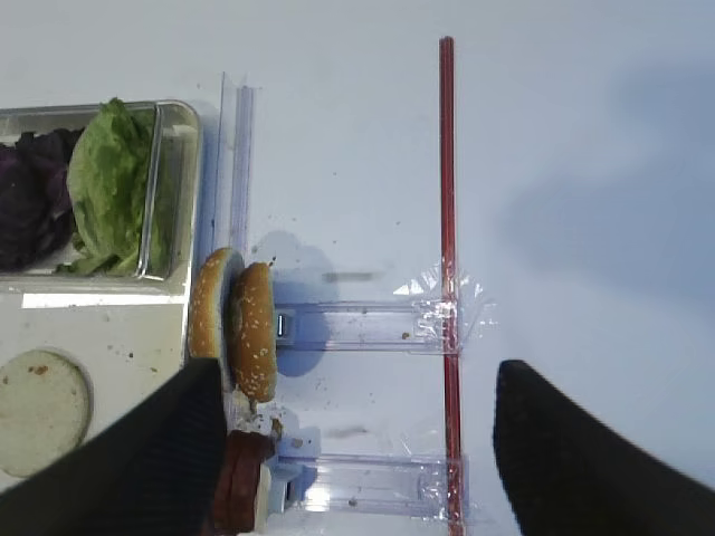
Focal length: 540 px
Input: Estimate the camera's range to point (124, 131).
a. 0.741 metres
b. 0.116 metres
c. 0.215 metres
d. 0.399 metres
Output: d
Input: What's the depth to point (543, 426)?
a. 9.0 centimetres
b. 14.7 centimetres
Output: a
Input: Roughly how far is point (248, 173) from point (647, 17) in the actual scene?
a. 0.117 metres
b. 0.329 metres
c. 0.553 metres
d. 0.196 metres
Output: b
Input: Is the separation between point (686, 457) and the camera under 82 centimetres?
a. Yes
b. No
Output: a
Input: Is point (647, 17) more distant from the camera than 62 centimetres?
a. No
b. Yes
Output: a
